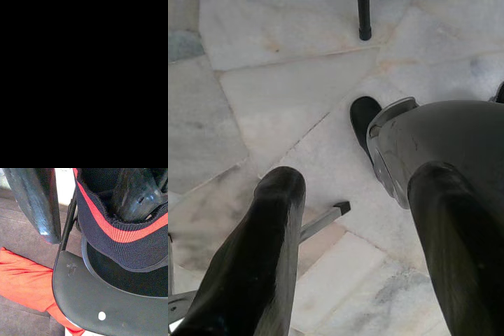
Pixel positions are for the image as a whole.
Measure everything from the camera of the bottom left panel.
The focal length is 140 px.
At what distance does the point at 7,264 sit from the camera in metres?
0.62

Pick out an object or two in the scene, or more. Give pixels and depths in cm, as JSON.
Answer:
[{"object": "striped hem", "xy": [125, 234], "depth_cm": 6.9}]

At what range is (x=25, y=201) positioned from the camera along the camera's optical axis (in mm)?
61

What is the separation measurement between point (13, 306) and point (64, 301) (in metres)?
0.62

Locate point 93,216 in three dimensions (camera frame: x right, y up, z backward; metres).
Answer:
(0.005, 0.018, -0.073)

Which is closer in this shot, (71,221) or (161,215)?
(161,215)

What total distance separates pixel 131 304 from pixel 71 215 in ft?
1.03

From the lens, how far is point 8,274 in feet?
2.07

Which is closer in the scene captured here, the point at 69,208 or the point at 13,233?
the point at 69,208

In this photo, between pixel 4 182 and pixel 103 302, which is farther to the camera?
pixel 4 182

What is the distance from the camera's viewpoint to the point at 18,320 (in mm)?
791

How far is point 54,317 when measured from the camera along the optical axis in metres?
0.75

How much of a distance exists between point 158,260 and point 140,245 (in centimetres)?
3.2

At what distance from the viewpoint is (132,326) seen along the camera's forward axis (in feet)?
1.18

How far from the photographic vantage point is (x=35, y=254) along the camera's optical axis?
2.053 ft

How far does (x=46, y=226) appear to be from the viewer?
7.1 centimetres

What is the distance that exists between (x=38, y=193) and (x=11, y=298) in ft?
2.72

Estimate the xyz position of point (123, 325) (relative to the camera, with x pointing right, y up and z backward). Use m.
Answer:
(0.100, -0.186, -0.357)
